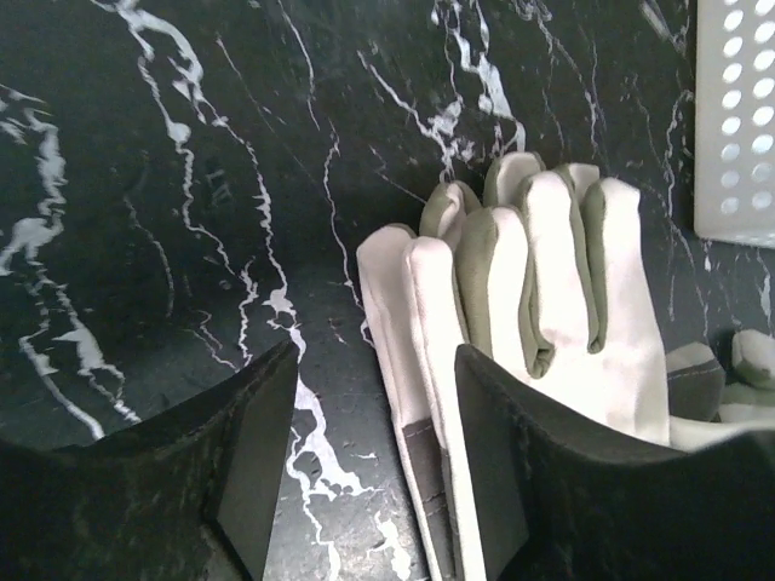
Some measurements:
> how much left or right till im lined up with the white perforated plastic basket at (735, 29)
A rough figure will do.
20 centimetres right
> Along the direction of approach, how far does the white perforated plastic basket at (735, 29) lie ahead of the tips? A rough figure will do.
approx. 21 centimetres
